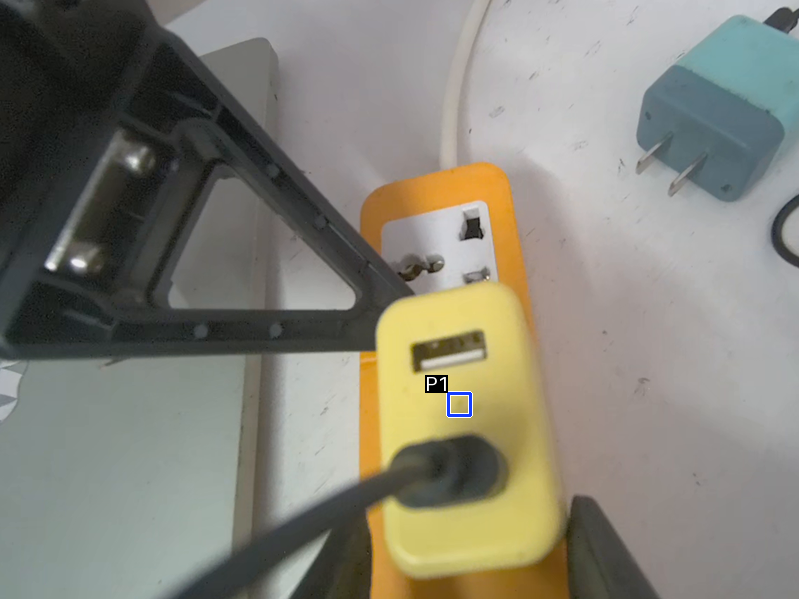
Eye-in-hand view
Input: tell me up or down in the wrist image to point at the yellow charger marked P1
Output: Up
